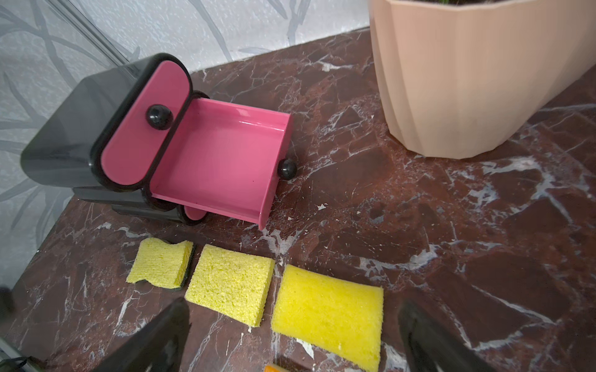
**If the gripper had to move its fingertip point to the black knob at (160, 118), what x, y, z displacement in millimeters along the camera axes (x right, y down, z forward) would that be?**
(-166, -133, 169)

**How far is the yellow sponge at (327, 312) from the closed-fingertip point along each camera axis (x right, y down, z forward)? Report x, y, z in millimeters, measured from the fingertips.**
(39, 76, 133)

